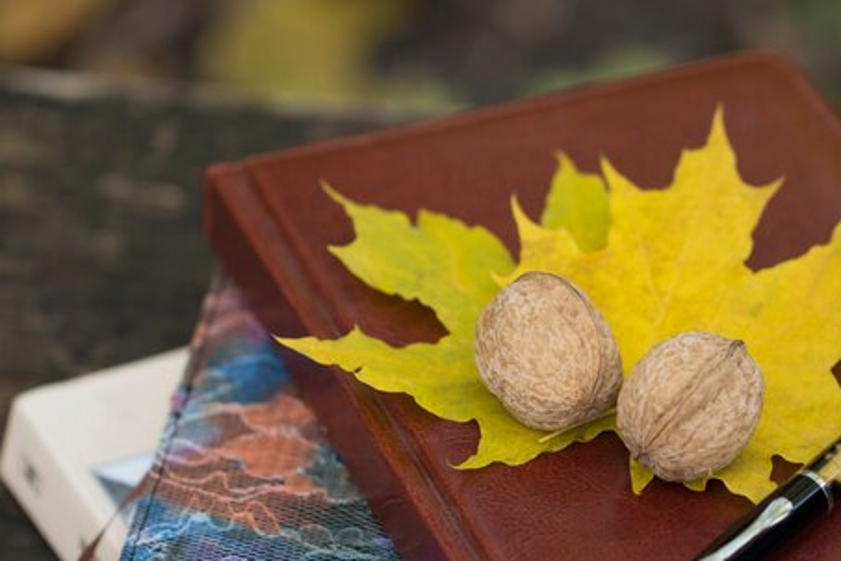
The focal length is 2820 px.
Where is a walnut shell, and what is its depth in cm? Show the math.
Location: (548, 353)
Edge pixels: (505, 288), (591, 418)
Size in pixels = sqrt((591 - 505)**2 + (418 - 288)**2) = 156 px
True size ~ 3.9 cm
Depth = focal length * true size / size in pixels = 2820 * 3.9 / 156 = 70.5 cm
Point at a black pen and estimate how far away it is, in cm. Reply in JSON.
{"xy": [815, 487], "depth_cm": 69.6}
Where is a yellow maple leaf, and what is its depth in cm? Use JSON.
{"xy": [643, 303], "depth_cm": 75.0}
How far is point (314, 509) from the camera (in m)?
0.760
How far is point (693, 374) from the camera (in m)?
0.696
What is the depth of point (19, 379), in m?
0.871
